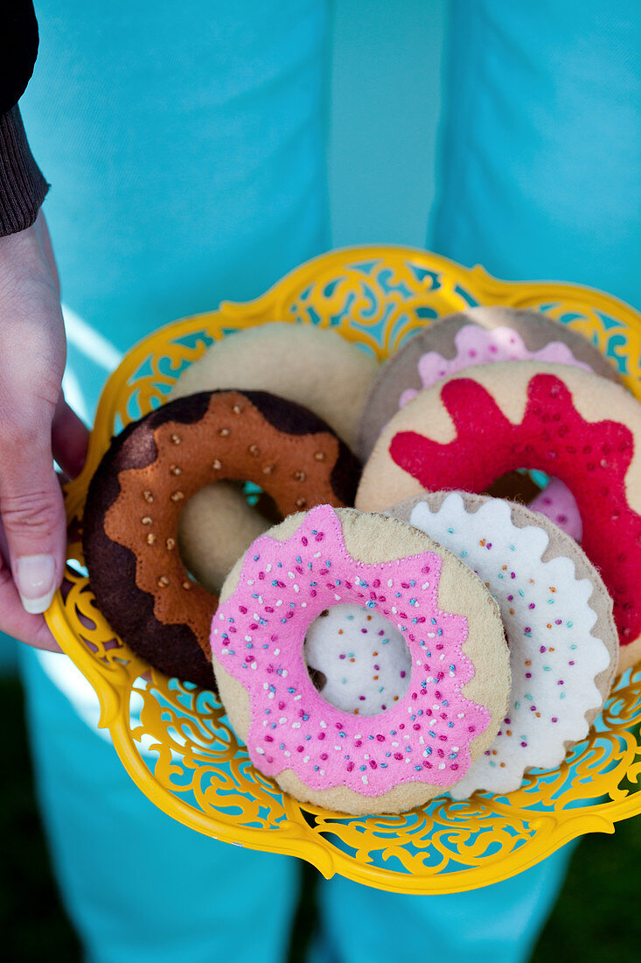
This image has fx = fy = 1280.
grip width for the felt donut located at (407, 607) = 3.6 inches
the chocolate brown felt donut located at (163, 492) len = 3.5 inches
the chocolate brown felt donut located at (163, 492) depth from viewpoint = 16.2 inches
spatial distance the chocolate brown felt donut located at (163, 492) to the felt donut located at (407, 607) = 3.7 inches
